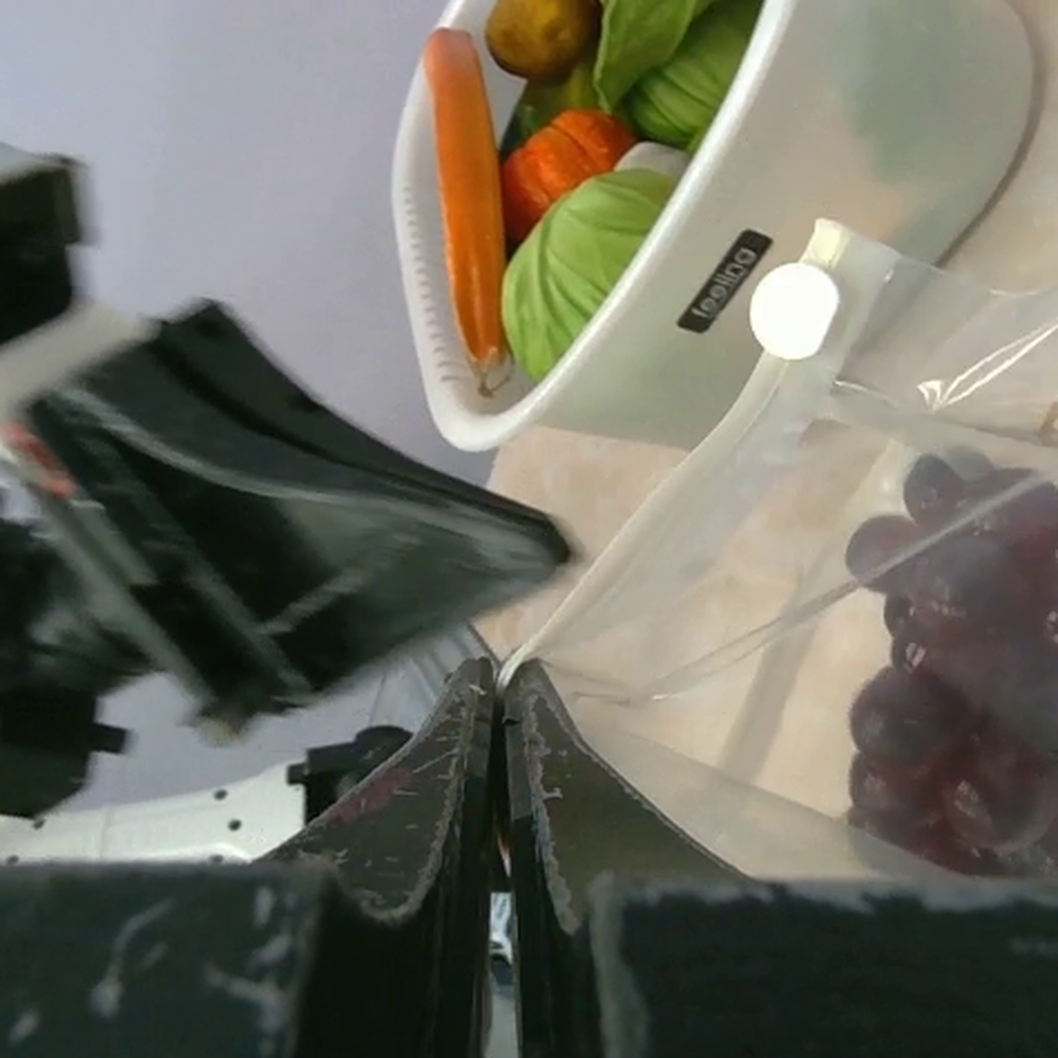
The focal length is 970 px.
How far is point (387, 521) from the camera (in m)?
0.221
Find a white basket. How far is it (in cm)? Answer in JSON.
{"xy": [873, 117], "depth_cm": 32.8}
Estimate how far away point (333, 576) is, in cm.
23.7
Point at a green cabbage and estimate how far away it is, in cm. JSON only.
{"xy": [572, 257], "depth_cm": 38.6}
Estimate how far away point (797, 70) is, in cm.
29.8
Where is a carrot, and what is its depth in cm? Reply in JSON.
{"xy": [454, 65], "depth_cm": 49.2}
